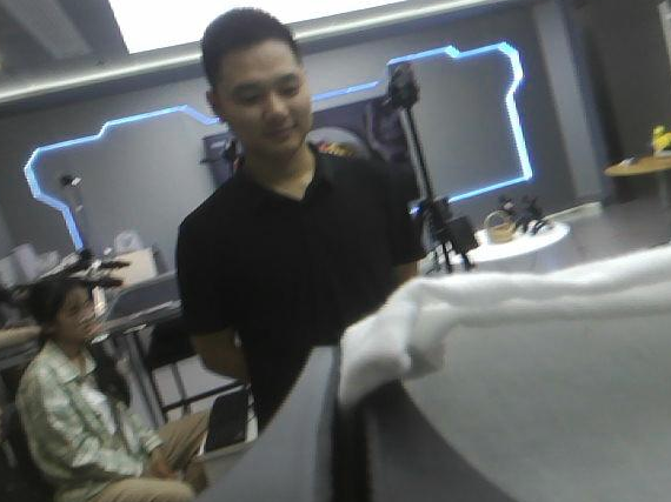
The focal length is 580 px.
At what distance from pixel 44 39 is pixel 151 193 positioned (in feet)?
4.481

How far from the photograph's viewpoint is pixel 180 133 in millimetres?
4899

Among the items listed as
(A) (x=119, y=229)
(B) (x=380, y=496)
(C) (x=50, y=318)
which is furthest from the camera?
(A) (x=119, y=229)

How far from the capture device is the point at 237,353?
1121mm

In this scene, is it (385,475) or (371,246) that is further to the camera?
(371,246)

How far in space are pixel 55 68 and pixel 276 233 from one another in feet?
15.210

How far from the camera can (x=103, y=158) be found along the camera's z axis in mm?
4804

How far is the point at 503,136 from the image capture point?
208.06 inches

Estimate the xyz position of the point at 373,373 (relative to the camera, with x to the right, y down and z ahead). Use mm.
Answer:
(7, 21, 101)

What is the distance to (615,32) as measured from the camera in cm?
514.6

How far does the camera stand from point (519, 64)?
5298mm

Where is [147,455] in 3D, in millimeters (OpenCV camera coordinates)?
(-693, 757, 2202)

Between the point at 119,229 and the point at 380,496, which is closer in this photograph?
the point at 380,496

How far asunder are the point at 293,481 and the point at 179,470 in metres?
2.439

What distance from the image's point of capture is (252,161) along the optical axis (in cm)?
98.9

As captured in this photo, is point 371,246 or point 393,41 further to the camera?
point 393,41

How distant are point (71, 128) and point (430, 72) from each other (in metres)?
3.064

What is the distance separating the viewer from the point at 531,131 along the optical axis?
5353 mm

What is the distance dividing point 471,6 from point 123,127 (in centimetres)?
319.5

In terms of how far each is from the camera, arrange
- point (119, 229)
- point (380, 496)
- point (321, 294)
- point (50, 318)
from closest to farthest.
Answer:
point (380, 496) → point (321, 294) → point (50, 318) → point (119, 229)

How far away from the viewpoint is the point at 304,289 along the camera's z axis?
3.270 ft

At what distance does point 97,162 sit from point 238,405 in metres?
3.174

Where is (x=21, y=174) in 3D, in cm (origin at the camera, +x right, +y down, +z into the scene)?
(-252.6, -62.0, 475.4)
